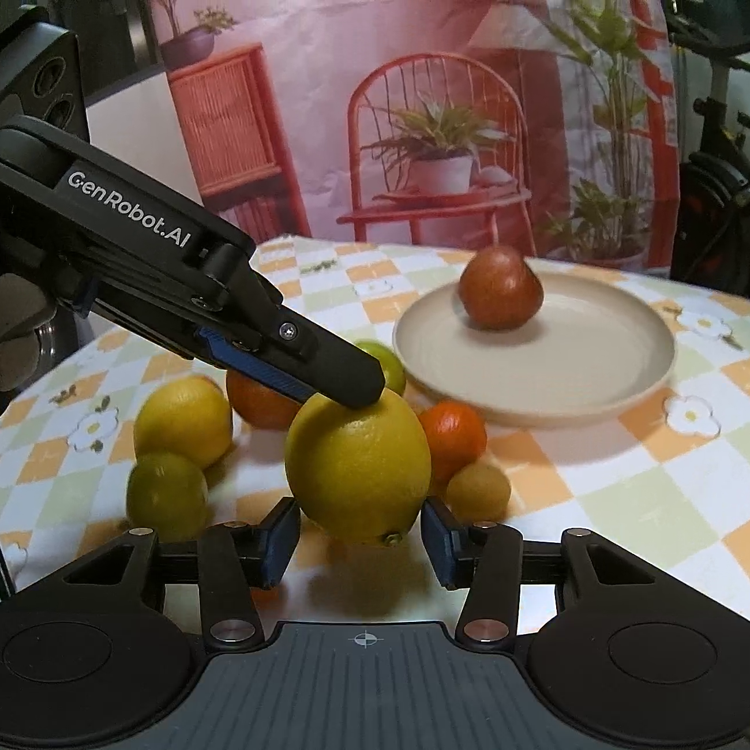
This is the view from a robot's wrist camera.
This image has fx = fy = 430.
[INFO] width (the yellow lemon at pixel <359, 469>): 4.6 cm
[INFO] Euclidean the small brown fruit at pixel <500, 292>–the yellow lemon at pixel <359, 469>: 20.6 cm
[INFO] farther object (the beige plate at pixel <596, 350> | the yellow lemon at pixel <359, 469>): the beige plate
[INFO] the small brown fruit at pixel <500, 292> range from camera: 27.9 cm
